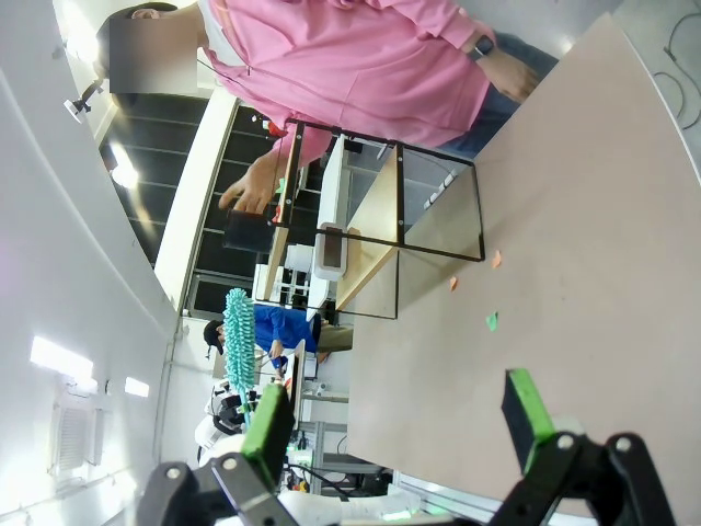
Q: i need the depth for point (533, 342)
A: About 18.4 in
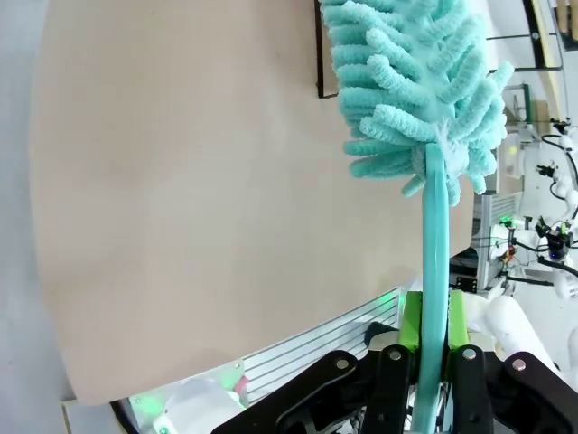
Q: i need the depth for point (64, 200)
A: About 10.3 in
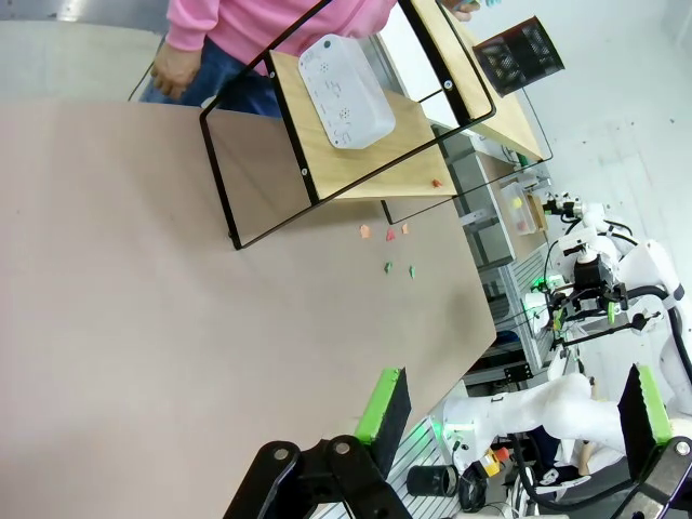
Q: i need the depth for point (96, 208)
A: About 15.4 in
